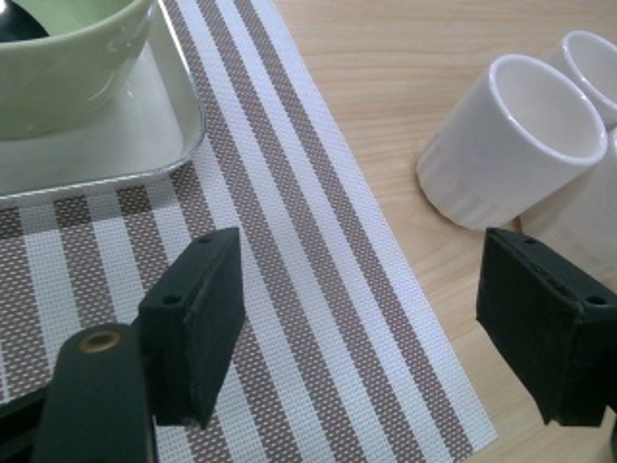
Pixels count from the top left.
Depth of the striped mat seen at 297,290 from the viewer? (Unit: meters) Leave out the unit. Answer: 0.178
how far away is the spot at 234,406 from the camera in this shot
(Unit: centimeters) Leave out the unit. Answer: 15.0
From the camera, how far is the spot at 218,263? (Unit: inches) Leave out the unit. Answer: 3.2
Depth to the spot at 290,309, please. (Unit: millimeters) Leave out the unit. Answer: 173
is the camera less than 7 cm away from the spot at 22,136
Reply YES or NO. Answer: NO.
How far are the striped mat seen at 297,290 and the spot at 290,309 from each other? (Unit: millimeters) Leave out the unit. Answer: 9
